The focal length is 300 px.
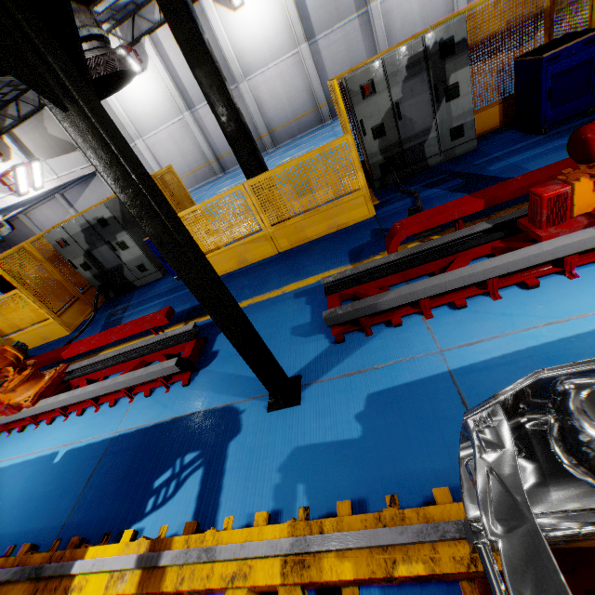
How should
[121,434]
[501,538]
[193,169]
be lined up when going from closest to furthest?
[501,538]
[121,434]
[193,169]

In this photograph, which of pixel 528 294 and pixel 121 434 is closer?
pixel 528 294

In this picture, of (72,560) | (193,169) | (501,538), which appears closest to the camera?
(501,538)

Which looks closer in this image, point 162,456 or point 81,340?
point 162,456

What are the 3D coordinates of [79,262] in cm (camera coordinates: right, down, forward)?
(-583, -93, 795)

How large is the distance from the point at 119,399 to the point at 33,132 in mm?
25072

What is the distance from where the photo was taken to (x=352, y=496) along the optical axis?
214 centimetres

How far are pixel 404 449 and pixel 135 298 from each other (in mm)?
7464

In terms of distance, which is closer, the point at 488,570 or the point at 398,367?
the point at 488,570

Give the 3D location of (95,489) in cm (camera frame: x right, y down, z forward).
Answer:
(-218, 207, 321)

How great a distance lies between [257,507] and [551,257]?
334 cm

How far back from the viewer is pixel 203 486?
2.70m

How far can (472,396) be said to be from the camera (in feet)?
7.66

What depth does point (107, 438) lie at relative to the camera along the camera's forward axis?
379 centimetres

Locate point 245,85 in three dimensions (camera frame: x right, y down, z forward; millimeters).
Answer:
(-3068, -12575, 17688)

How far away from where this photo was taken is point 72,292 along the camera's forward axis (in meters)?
8.07

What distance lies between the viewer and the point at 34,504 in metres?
3.42

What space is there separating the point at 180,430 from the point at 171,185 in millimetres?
5624

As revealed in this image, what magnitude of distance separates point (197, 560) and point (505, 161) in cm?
668

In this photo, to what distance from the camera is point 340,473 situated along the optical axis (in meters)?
2.30

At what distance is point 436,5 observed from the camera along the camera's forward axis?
613 inches

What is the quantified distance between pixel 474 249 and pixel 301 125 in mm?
18850

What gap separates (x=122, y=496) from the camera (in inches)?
118
